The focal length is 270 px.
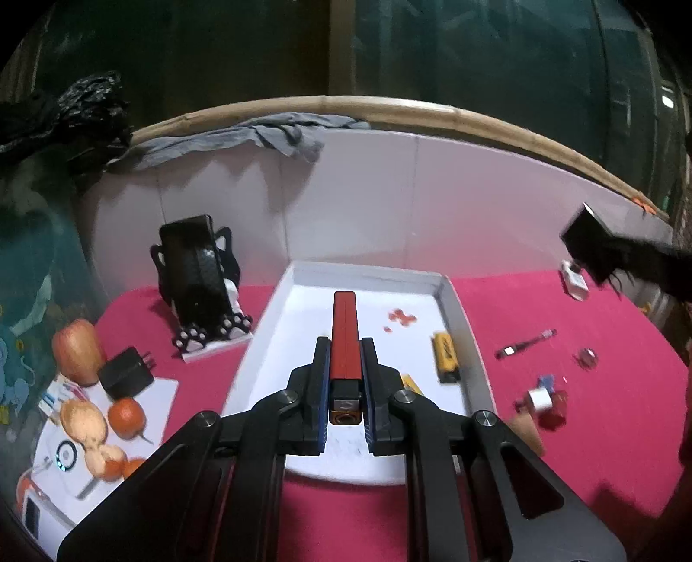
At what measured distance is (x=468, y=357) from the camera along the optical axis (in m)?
0.29

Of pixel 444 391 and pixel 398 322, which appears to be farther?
pixel 398 322

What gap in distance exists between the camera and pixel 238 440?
6.5 cm

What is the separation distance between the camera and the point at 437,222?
1.369 feet

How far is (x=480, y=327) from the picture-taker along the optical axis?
36.4 cm

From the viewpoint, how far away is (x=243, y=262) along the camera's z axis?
0.41m

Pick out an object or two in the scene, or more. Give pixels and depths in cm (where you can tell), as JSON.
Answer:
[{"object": "red bar", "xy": [345, 333], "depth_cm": 12.1}, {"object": "yellow lighter", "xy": [411, 384]}, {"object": "white tray", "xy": [454, 298], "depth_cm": 36.4}]

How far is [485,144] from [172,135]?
0.53 metres

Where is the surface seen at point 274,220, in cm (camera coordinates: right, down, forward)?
(-10.0, -9.3, 38.0)

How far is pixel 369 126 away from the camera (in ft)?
1.14

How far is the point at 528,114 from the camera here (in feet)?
1.65

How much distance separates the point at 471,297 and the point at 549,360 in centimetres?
17.8

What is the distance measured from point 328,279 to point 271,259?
0.10 m

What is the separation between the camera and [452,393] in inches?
10.60

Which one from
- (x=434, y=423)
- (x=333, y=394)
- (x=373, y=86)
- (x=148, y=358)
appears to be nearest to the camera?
(x=434, y=423)

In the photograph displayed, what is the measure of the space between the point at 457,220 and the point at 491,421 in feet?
1.36

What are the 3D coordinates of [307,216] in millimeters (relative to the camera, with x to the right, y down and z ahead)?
(-52, -98, 386)

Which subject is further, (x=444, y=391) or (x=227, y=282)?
(x=227, y=282)
